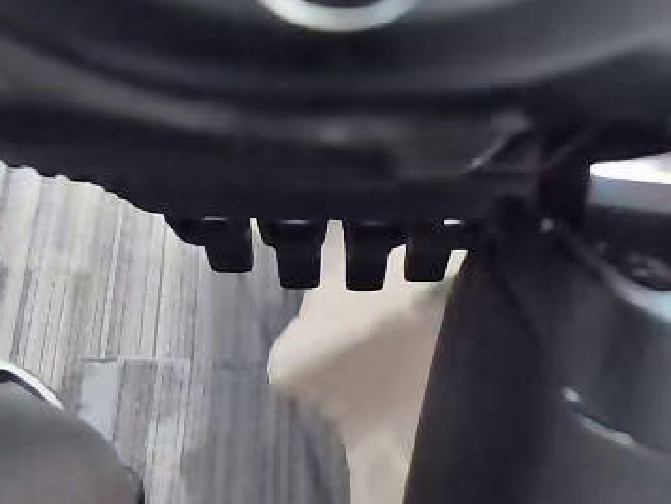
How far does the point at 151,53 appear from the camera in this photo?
45 mm

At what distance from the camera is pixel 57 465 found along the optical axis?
0.463ft

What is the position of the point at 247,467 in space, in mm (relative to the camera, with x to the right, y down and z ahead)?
(-96, 233, 579)

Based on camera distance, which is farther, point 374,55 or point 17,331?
point 17,331

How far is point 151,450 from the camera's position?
0.563 meters

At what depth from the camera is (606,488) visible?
4.6 centimetres

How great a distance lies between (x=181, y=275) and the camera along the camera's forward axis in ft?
2.145

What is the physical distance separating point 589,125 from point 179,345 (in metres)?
0.609

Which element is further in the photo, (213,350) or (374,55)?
(213,350)

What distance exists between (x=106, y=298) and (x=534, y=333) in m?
0.632

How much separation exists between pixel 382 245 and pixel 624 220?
49 mm

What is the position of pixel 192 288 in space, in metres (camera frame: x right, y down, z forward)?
(-0.167, 0.044, 0.650)

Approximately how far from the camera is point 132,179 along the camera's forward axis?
6.4 cm

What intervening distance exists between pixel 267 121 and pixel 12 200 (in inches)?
27.24

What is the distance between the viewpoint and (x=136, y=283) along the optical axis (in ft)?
2.086

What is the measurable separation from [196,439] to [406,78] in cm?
59.2

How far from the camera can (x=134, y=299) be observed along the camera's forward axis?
62.7 centimetres

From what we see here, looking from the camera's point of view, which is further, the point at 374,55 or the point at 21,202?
the point at 21,202

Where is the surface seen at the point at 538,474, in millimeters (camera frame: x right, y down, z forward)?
(19, 21, 50)

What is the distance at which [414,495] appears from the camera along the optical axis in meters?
0.063
